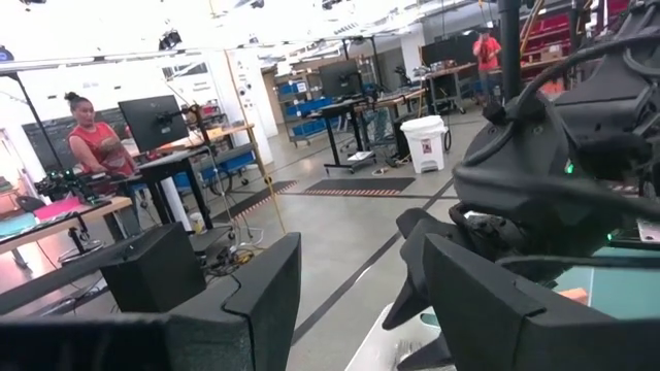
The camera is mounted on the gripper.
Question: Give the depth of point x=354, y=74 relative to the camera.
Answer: 4.42 metres.

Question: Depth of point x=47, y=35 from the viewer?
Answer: 4.08 metres.

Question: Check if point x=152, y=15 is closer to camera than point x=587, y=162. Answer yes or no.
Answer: No.

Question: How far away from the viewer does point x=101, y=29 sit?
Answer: 4.47 metres.

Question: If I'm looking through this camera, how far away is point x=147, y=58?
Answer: 4.84 metres.

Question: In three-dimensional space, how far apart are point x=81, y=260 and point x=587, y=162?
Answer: 2.57 metres.

